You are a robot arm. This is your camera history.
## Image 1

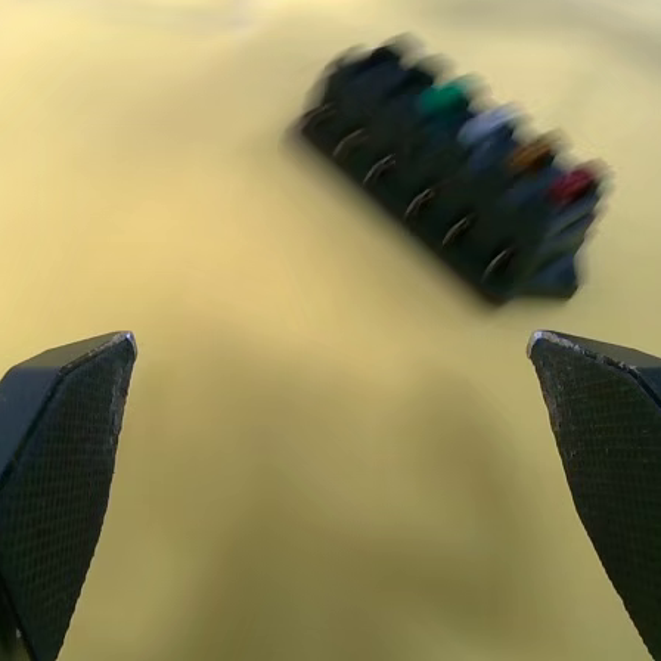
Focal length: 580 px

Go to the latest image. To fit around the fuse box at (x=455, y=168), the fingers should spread 5 cm.
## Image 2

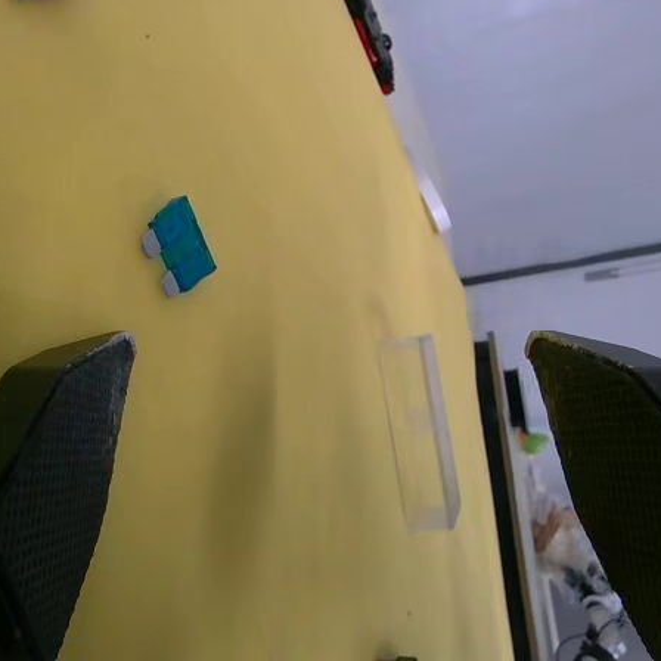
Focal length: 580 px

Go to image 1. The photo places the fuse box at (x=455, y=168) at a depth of 17 cm.
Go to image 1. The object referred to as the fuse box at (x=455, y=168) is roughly 10 cm long.
